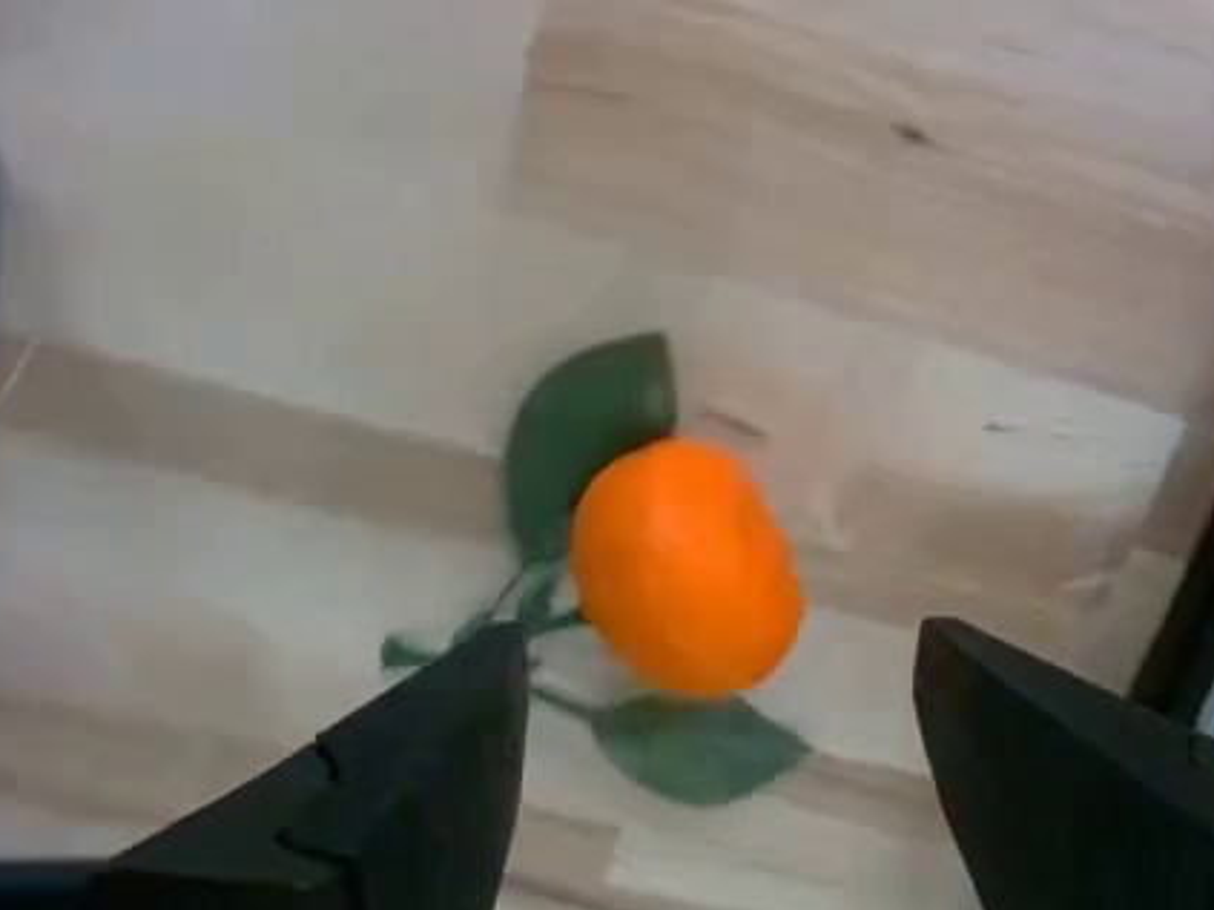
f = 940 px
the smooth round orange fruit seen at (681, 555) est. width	3.4 cm.
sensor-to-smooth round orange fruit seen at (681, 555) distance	14.8 cm.
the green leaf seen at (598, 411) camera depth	17.4 cm.
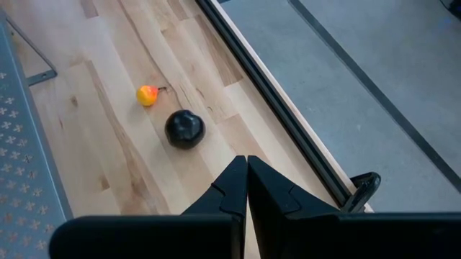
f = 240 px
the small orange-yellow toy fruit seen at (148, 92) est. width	3.1 cm.
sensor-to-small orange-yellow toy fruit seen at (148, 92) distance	35.8 cm.
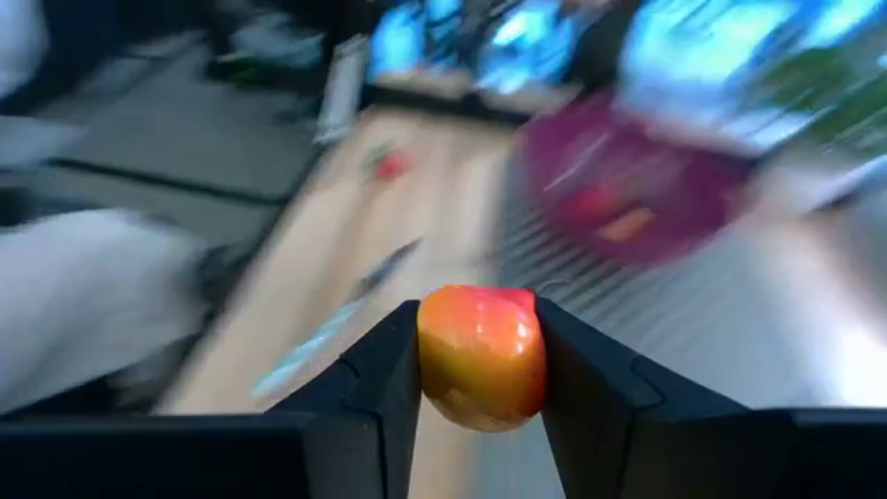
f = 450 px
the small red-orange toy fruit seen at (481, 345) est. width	2.5 cm.
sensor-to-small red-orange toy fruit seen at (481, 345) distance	8.5 cm.
